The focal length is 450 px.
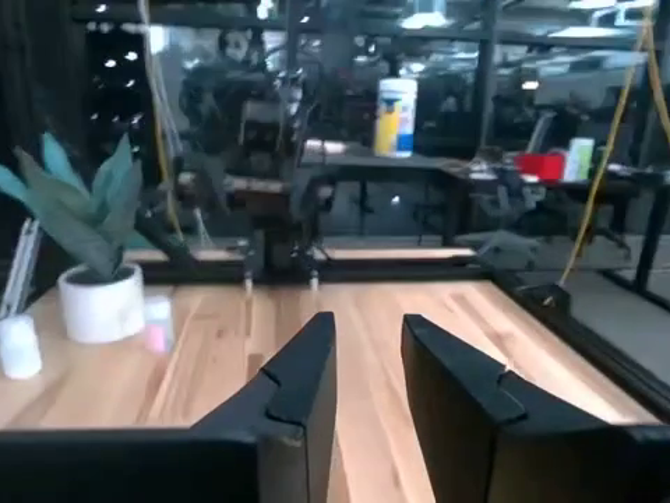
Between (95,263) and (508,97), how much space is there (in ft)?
11.906

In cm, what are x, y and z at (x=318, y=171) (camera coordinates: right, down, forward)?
(-1.9, -9.4, 52.8)

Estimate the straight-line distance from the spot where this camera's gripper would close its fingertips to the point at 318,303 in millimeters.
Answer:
575

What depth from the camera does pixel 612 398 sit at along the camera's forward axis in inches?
18.52

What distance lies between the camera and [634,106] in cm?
350.4

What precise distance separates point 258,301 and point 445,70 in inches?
129.53

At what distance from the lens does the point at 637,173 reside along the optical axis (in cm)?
256.0

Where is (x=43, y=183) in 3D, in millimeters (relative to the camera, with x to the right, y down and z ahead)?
(-301, -70, 461)

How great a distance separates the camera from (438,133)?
11.680 feet

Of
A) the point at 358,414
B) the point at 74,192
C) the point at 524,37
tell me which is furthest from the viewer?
the point at 524,37

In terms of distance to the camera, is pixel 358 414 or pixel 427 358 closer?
pixel 427 358

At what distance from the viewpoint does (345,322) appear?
62.7 centimetres

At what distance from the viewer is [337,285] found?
2.460 feet

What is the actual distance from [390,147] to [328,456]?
126.2cm

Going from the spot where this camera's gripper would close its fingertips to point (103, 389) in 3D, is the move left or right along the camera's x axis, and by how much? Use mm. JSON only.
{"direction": "left", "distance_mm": 247}

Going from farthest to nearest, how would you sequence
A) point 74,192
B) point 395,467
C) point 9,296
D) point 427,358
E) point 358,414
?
point 9,296
point 74,192
point 358,414
point 395,467
point 427,358

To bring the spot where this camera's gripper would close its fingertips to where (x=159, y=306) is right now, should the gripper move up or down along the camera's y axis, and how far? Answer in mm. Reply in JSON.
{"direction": "down", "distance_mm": 45}

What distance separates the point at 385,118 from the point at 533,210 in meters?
2.920

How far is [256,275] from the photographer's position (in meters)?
0.744

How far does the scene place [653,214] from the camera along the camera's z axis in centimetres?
288.7

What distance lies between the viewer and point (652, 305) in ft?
9.163

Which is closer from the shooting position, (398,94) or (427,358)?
(427,358)

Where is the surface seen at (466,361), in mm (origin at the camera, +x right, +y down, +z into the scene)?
(23, 19, 78)

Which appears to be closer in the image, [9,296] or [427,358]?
[427,358]

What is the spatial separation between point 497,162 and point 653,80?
1.787 metres

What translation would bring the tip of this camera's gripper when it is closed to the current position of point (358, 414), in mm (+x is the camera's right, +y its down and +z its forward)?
(12, 139, 327)

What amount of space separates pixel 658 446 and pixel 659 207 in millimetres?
3490
